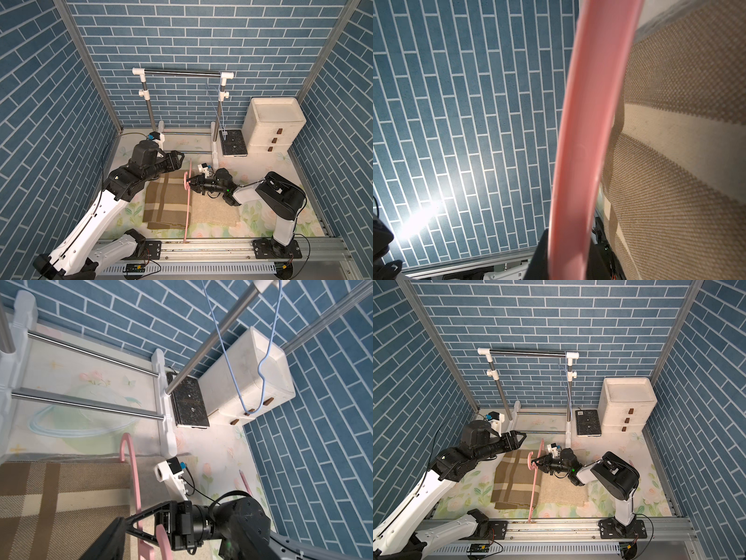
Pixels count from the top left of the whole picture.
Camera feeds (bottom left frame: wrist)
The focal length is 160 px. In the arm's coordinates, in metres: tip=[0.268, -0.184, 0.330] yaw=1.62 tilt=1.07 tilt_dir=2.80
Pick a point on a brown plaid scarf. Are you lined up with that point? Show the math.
Brown plaid scarf: at (43, 498)
Spot straight below the gripper: (94, 518)
Error right in the picture: about -0.091 m
Error up in the picture: about 0.030 m
Picture right, in the arm's axes = (cos(yaw), sin(yaw)) = (cos(1.62), sin(1.62)) = (-0.049, 0.999)
Picture up, in the arm's axes = (-sin(yaw), cos(yaw)) = (-0.999, -0.049)
Move = error right * picture right + error up * picture up = -0.091 * (-0.049, 0.999) + 0.030 * (-0.999, -0.049) = (-0.026, -0.092) m
Goal = tip + move = (0.268, -0.184) + (-0.026, -0.092) = (0.242, -0.276) m
Length of the move = sqrt((-0.026)^2 + (-0.092)^2) = 0.096 m
Lined up (within 0.02 m)? 0.096 >= 0.02, so no
